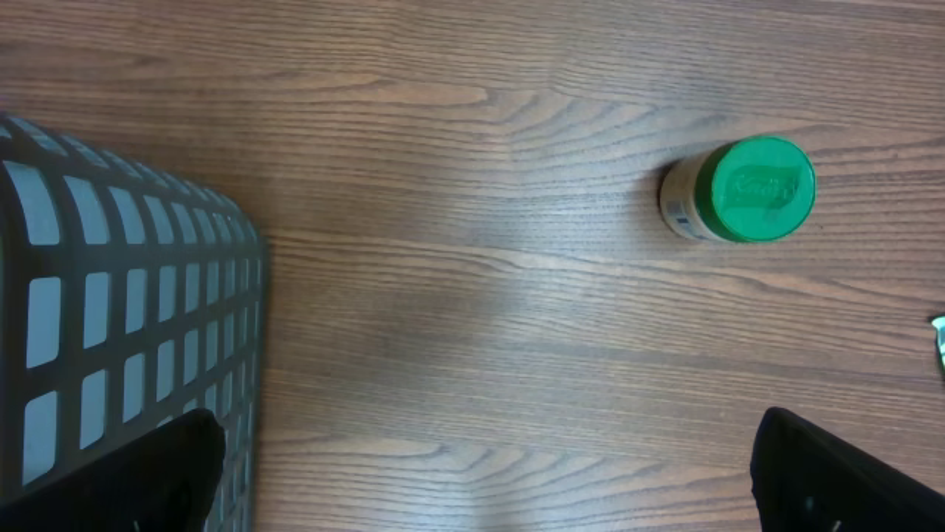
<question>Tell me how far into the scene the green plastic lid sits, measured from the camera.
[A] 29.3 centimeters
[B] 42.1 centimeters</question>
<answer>A</answer>
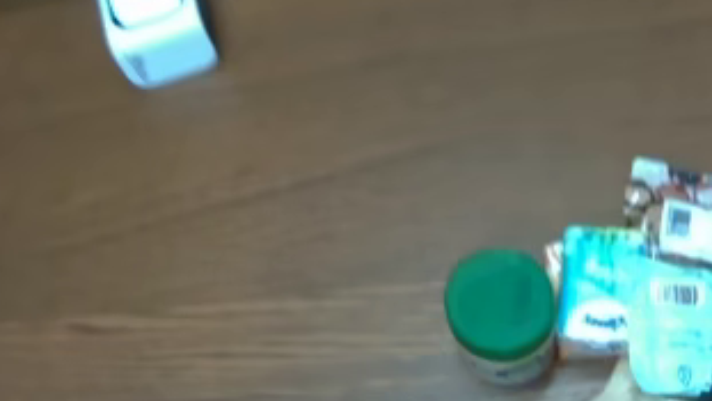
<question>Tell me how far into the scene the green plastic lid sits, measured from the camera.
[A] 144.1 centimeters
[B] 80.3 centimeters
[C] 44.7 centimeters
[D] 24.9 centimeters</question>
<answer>C</answer>
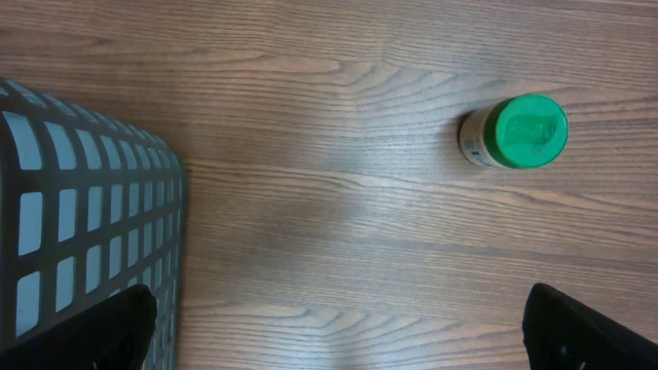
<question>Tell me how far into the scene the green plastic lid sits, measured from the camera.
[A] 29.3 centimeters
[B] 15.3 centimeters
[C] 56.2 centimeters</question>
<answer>A</answer>
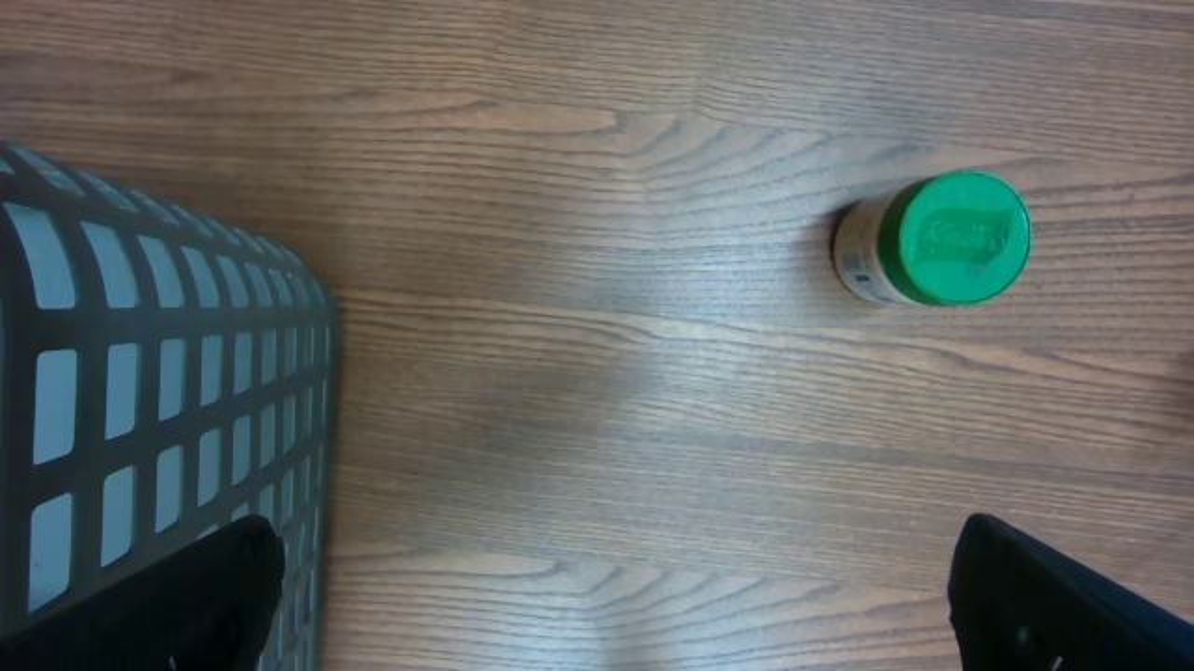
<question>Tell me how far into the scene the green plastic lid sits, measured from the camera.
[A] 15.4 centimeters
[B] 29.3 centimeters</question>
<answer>B</answer>
